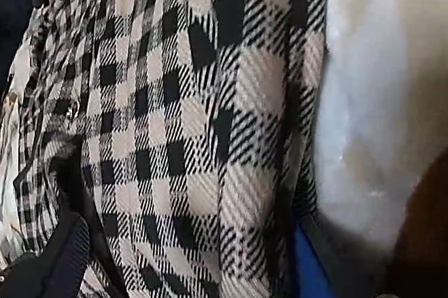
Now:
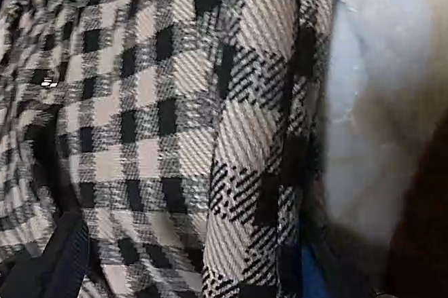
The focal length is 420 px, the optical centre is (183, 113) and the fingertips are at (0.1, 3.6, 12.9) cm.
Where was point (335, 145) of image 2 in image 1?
[328, 191]
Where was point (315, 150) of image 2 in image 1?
[307, 198]
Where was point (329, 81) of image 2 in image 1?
[318, 132]
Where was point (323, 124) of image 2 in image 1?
[315, 172]
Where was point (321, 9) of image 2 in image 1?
[307, 63]
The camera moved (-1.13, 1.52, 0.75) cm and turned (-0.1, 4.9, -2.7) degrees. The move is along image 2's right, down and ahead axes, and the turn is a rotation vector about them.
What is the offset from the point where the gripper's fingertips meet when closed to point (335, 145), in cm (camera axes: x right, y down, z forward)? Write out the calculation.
Same point in image 1: (328, 191)
Lens distortion: large, but it has little effect on this depth
Corrected for the turn = (328, 191) rotated by (0.1, -4.9, 2.7) degrees = (285, 194)
Parallax in x = 285 − 335 = -50 px
Pixels from centre = 285 − 183 = 102 px
Depth = (focal length × move right − pixels from centre × move ahead) / parallax = (420 × (-1.13) − 102 × 0.75) / (-50) = (-474.6 − 76.5) / (-50) = -551.1 / (-50) = 11.0 cm
Right of the camera ≈ 4.2 cm
Down from the camera ≈ 0.9 cm
Offset = (right, down, depth) − fingertips = (4.2, 0.9, 11.0) − (0.1, 3.6, 12.9) = (4.1, -2.7, -1.9) cm
Between the fingers? no
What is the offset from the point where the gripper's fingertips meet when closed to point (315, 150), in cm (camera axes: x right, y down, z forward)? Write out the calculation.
Same point in image 1: (307, 198)
Lens distortion: small
Corrected for the turn = (307, 198) rotated by (0.1, -4.9, 2.7) degrees = (265, 200)
Parallax in x = 265 − 315 = -50 px
Pixels from centre = 265 − 183 = 82 px
Depth = (focal length × move right − pixels from centre × move ahead) / parallax = (420 × (-1.13) − 82 × 0.75) / (-50) = (-474.6 − 61.5) / (-50) = -536.1 / (-50) = 10.7 cm
Right of the camera = (x − centre x) × depth / focal length = (315 − 183) × 10.7 / 420 = 3.4 cm
Down from the camera = (y − centre y) × depth / focal length = (150 − 113) × 10.7 / 420 = 0.9 cm
Offset = (right, down, depth) − fingertips = (3.4, 0.9, 10.7) − (0.1, 3.6, 12.9) = (3.3, -2.7, -2.2) cm
Between the fingers? no
